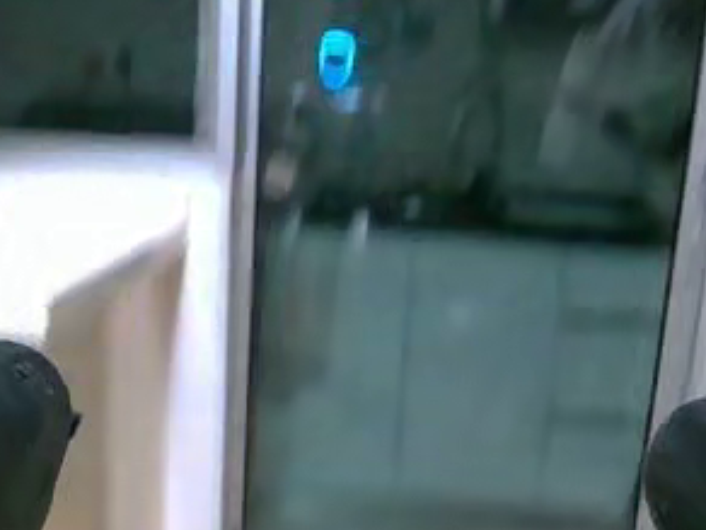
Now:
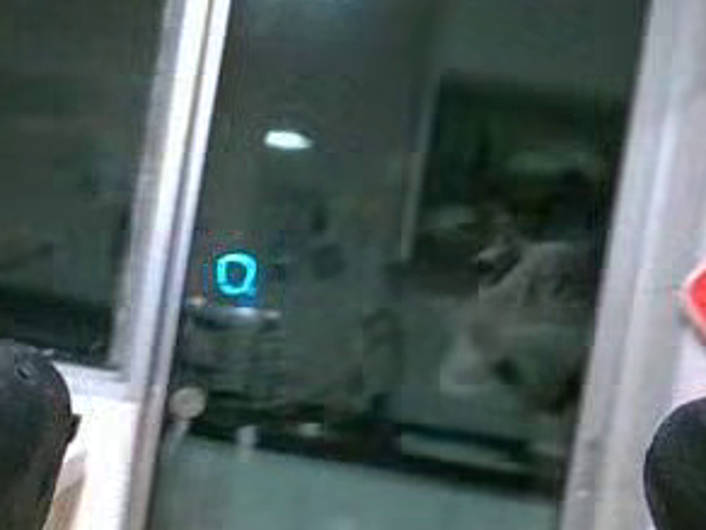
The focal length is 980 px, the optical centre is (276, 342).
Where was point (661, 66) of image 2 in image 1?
out of view
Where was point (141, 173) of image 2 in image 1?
out of view
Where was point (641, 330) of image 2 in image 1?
out of view
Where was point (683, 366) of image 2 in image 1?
out of view
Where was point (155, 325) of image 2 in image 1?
[241, 105]
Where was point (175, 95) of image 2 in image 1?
out of view
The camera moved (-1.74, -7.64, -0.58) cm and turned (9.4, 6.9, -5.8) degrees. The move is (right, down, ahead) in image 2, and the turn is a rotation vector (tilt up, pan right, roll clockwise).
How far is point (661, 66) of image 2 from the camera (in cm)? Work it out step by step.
Match in image 1: out of view, so can't triangulate
Estimated depth: about 113.7 cm
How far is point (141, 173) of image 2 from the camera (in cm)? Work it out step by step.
Match in image 1: out of view, so can't triangulate
Estimated depth: about 113.7 cm
